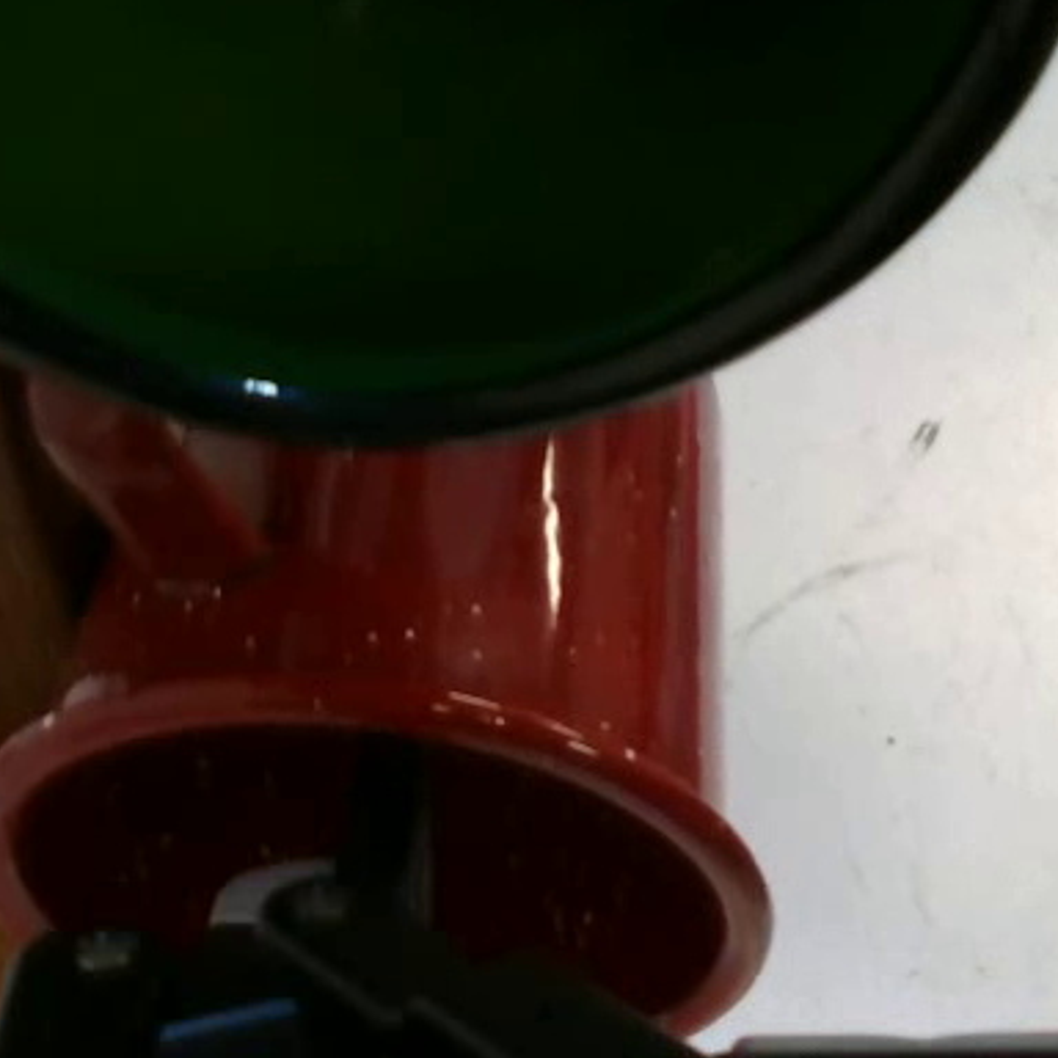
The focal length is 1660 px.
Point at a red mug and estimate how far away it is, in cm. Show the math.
Position in the image: (500, 602)
Opposite edges: (62, 702), (715, 708)
Size in the image = sqrt((715 - 62)^2 + (708 - 702)^2) = 653 px
Physical size ≈ 7.7 cm
Depth = focal length * physical size / size in the image = 1660 * 7.7 / 653 = 19.6 cm
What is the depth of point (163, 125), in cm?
13.1
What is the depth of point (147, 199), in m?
0.128
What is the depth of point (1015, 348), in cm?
37.2
